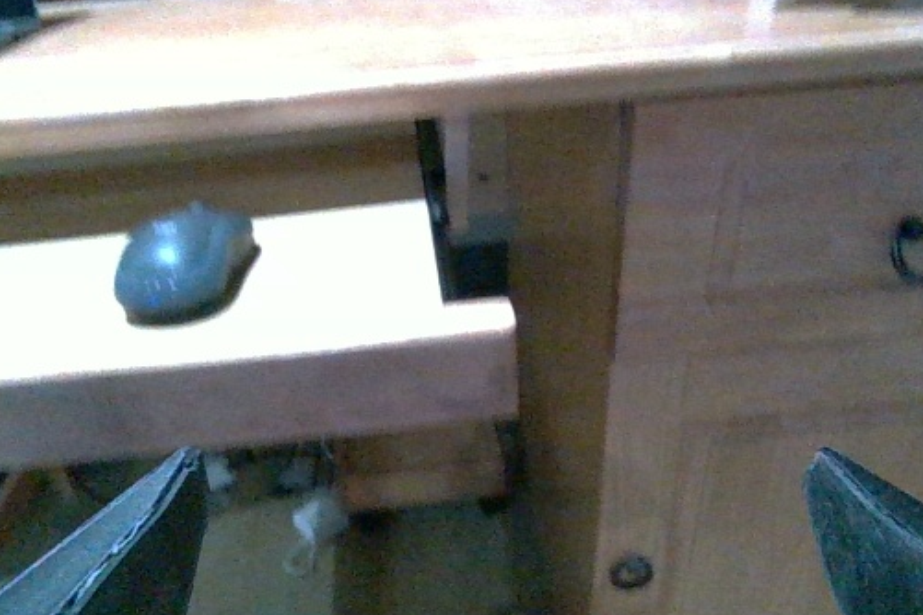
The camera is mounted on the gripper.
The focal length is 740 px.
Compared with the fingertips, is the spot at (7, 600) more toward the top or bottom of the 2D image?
The spot at (7, 600) is closer to the bottom edge than the fingertips.
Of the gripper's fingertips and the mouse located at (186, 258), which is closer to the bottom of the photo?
The gripper's fingertips are nearer the bottom of the photo than the mouse located at (186, 258).
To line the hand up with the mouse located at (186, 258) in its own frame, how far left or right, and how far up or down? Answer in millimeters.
Move 126 mm to the left and 79 mm down.
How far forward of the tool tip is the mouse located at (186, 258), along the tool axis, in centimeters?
Approximately 23.1 cm.
